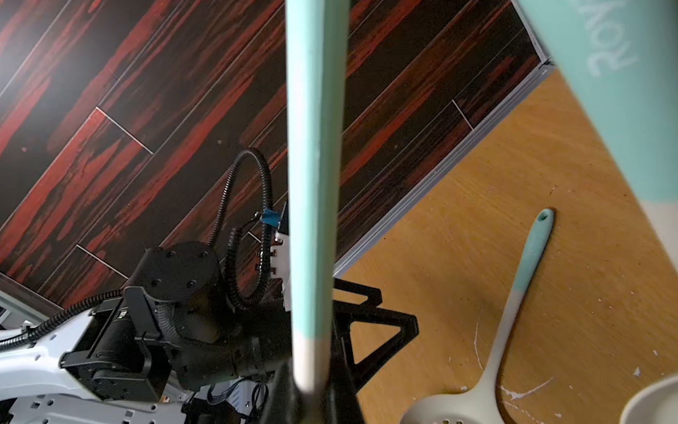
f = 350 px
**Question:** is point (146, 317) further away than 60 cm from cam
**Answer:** No

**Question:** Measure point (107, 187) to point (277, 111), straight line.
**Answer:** 33.2 cm

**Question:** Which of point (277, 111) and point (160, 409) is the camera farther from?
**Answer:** Point (277, 111)

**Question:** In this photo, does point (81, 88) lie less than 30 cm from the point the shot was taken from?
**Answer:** No

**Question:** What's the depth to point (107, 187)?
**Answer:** 57.8 cm

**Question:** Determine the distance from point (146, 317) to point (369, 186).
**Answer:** 51.7 cm

